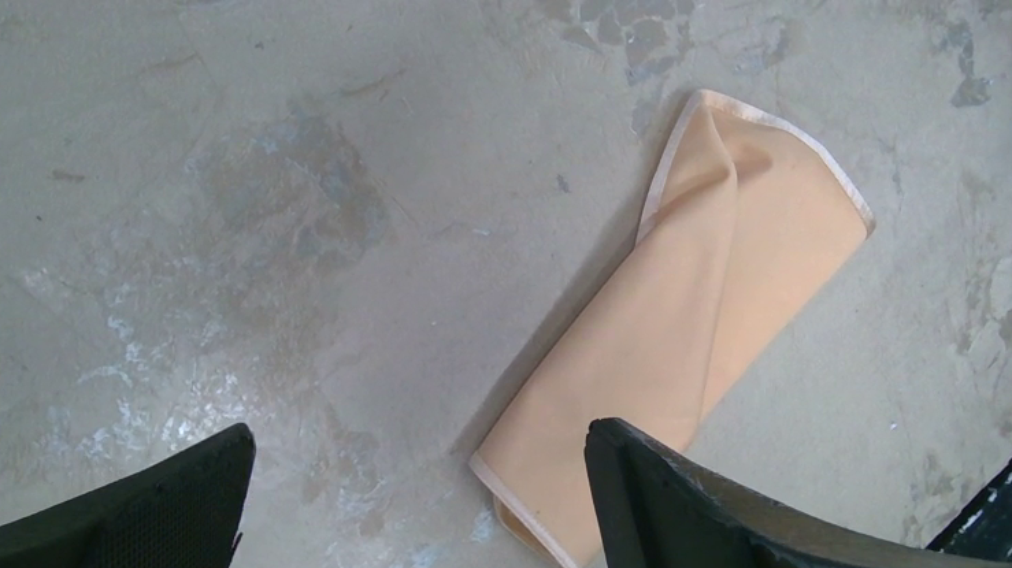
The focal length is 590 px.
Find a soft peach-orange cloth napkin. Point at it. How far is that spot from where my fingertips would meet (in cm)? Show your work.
Where the fingertips would meet: pixel (428, 434), depth ≈ 14.8 cm
Soft peach-orange cloth napkin: pixel (755, 222), depth ≈ 31.0 cm
Ahead = object depth - fingertip depth = 31.0 - 14.8 = 16.2 cm
Right of the fingertips ≈ 16.5 cm
Down from the fingertips ≈ -8.4 cm
Distance = √(ahead² + right² + down²) = √(16.2² + 16.5² + (-8.4)²) = 24.6 cm
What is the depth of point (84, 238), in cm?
26.2
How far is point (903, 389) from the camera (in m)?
0.396
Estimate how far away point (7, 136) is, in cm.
25.1
